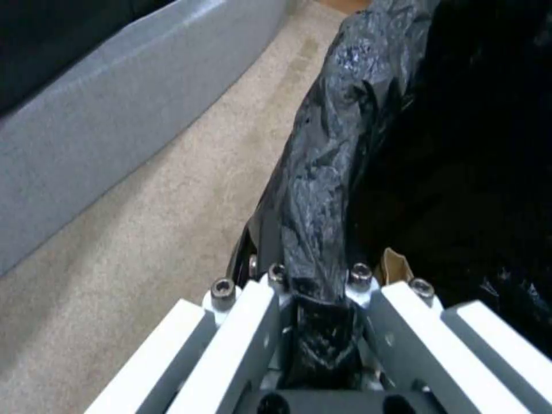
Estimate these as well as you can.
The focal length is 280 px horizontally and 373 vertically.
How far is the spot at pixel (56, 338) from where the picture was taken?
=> 0.382 metres.
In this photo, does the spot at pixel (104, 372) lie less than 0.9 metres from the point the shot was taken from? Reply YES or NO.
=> YES.
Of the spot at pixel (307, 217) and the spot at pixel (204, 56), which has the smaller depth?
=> The spot at pixel (307, 217).
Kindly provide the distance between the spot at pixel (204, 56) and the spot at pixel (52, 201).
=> 0.322 metres.
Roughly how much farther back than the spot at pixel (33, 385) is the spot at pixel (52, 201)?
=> 0.060 metres.
